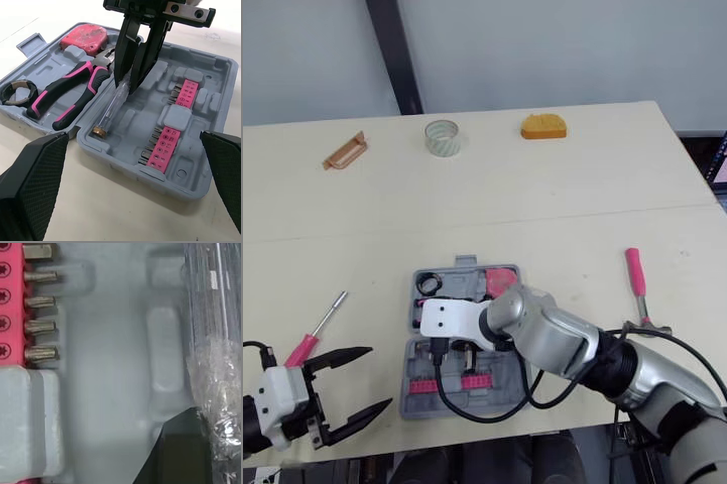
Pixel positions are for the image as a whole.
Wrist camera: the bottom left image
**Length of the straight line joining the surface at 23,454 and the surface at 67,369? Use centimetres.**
2.8 centimetres

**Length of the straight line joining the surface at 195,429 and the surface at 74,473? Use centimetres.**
5.2 centimetres

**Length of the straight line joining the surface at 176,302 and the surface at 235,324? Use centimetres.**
2.4 centimetres

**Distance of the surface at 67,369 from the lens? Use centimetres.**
12.7 centimetres

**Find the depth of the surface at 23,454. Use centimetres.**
11.3 centimetres

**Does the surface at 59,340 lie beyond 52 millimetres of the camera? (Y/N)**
Y

